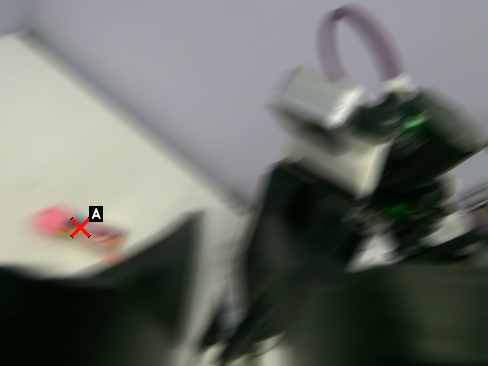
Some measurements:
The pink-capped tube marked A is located 0.427 metres from the end effector's fingertips.
